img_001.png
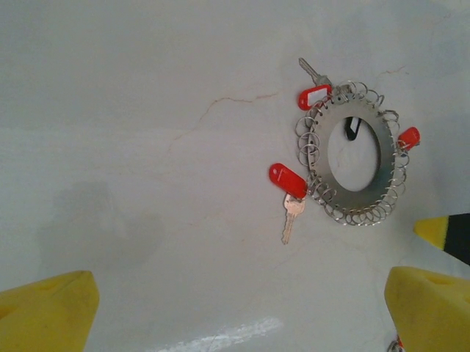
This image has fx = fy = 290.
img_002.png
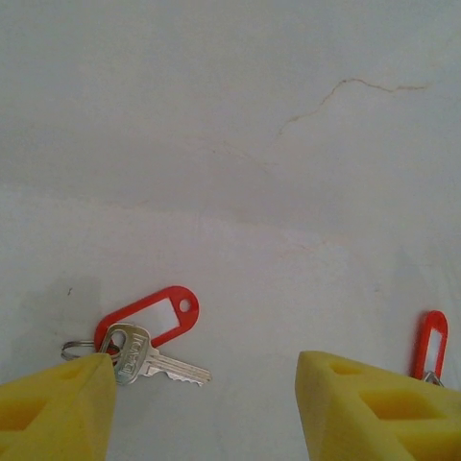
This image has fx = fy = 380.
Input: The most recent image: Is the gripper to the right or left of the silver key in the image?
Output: right
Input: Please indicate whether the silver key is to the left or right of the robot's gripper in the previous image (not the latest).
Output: right
